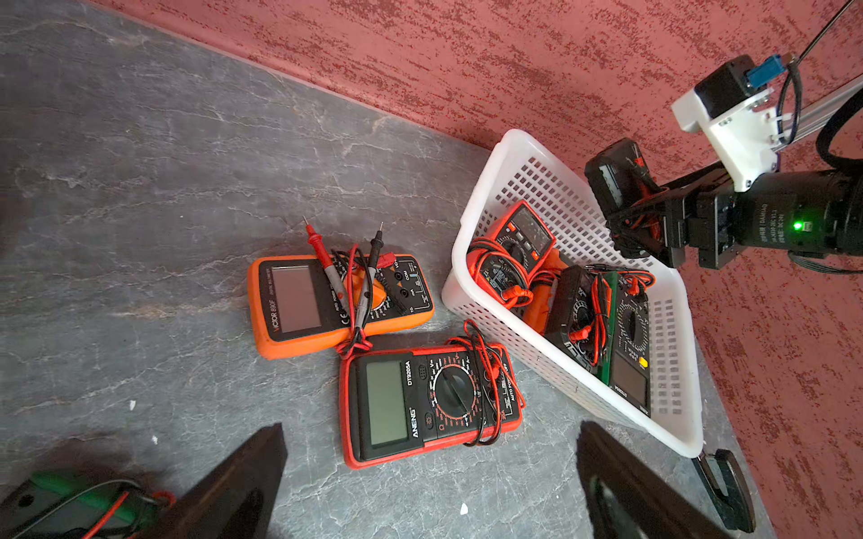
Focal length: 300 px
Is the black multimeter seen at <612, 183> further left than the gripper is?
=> No.
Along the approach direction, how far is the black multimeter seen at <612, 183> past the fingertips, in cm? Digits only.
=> 25.8
